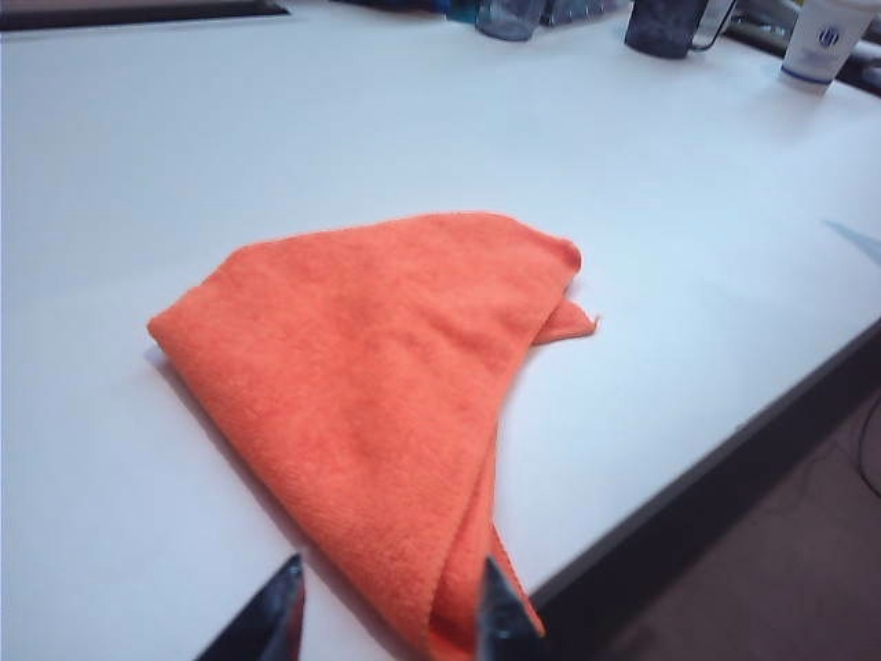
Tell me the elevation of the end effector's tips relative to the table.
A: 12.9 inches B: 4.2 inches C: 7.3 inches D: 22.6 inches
B
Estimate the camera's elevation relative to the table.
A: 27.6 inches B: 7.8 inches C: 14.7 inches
B
